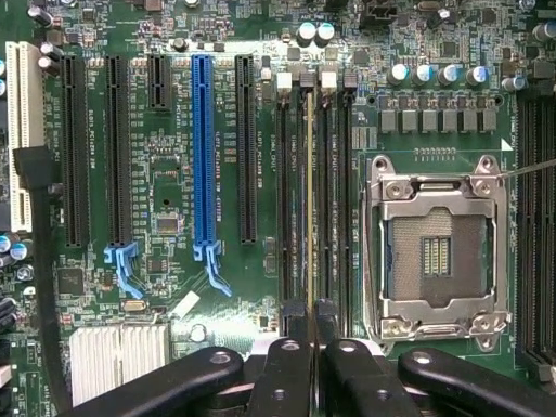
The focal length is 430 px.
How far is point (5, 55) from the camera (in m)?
0.202
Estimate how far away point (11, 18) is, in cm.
20.2
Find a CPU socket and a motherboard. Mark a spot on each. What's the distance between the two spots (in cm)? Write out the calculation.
CPU socket: at (437, 249), depth ≈ 21.7 cm
Motherboard: at (269, 139), depth ≈ 21.2 cm
Difference across the image ≈ 10.2 cm
Depth difference = 21.7 - 21.2 = 0.5 cm
Total distance = sqrt(difference across the image^2 + depth difference^2) = sqrt(10.2^2 + 0.5^2) = 10.2 cm
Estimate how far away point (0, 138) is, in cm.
20.3
